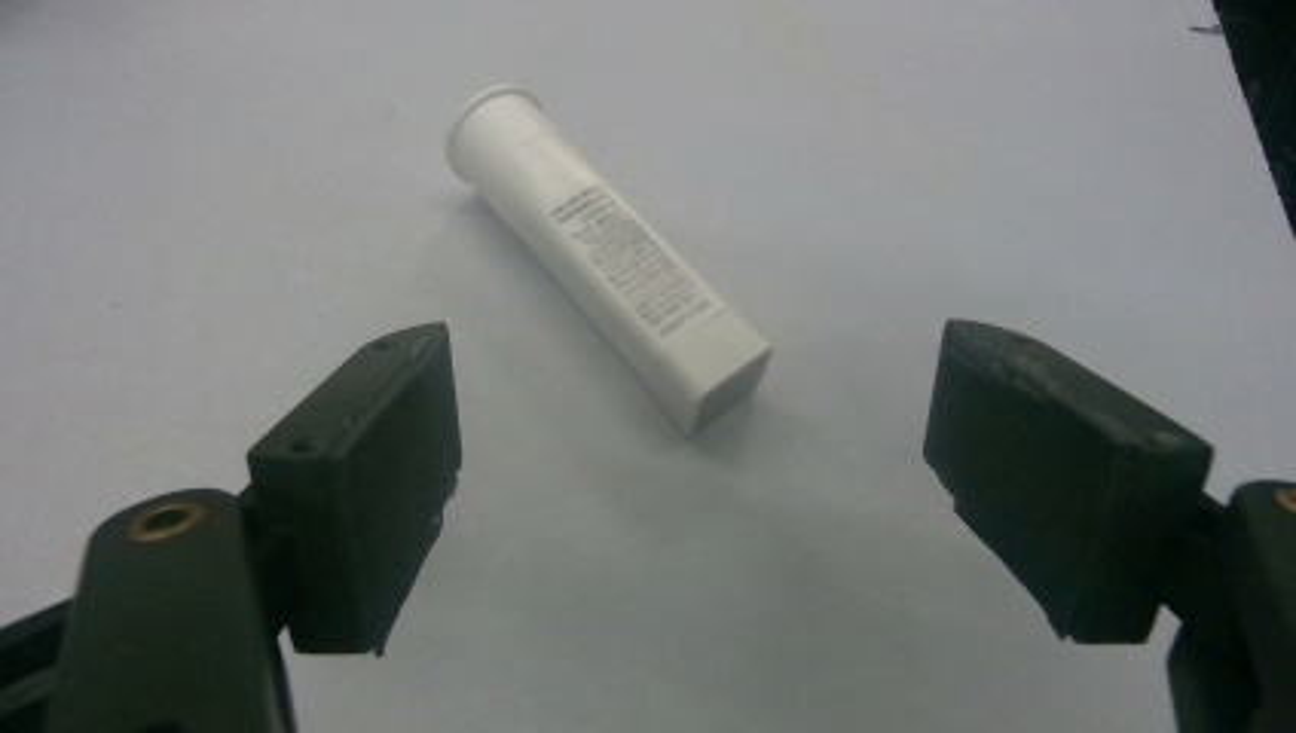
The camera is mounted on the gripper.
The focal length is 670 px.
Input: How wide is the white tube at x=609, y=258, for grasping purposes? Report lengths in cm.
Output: 2.1 cm
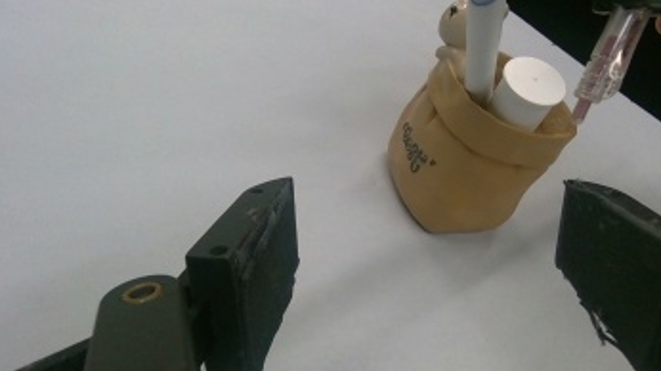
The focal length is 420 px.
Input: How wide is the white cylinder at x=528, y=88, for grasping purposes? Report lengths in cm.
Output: 2.4 cm
